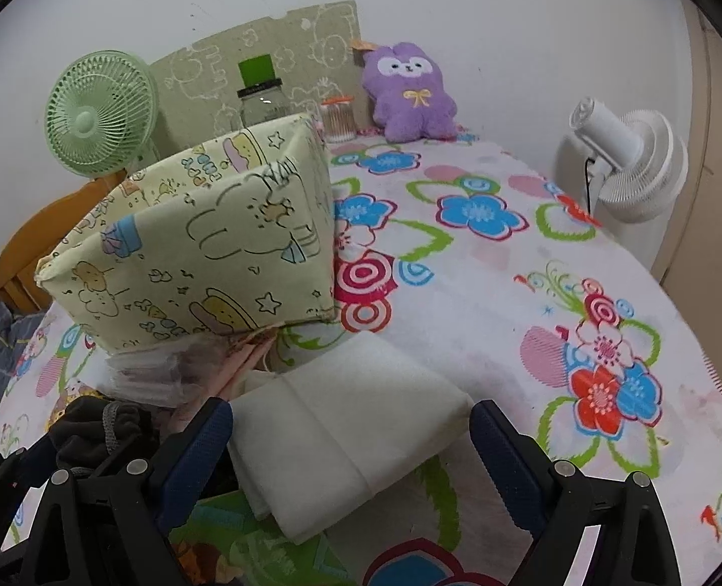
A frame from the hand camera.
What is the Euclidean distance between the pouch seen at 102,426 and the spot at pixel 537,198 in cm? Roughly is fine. Roughly 37 cm.
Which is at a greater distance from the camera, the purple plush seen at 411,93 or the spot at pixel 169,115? The spot at pixel 169,115, I'd say.
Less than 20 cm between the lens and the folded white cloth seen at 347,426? yes
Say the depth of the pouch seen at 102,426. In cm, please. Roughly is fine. It's about 9 cm away.
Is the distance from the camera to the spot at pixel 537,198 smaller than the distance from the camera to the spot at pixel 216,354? no
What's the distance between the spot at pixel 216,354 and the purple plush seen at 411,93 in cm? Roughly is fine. Straight line: 45 cm.
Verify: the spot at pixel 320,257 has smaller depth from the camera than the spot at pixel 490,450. no
